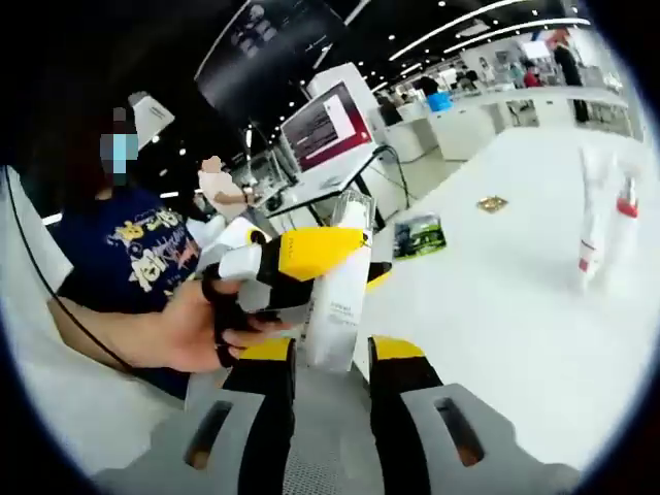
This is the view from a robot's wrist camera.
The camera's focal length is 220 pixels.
In the comparison between the surface at (187, 327) and the surface at (487, 300), the closer to the camera is the surface at (187, 327).
From the viewpoint of this photo, the surface at (344, 188) is 48.6 centimetres away.
A straight line from the surface at (489, 315) to the surface at (187, 327) would be 35.7 centimetres long.
The straight-line distance between the surface at (487, 300) and the surface at (344, 188) is 37.1 centimetres.
In this image, the depth of the surface at (489, 315) is roughly 23.0 centimetres.
Depth comparison of the surface at (430, 193) and the surface at (239, 266): the farther is the surface at (430, 193).
